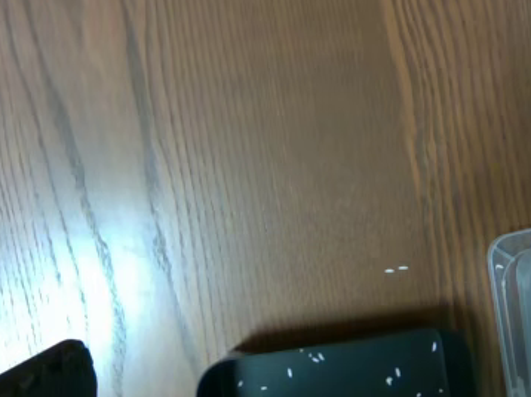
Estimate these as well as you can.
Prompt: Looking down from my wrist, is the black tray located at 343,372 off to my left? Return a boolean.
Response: False

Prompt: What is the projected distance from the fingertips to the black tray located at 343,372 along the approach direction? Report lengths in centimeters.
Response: About 19.5 cm along the axis.

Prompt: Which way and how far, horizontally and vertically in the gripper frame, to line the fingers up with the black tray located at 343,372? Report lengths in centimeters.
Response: Move the gripper 1.9 cm right and 20.8 cm down.

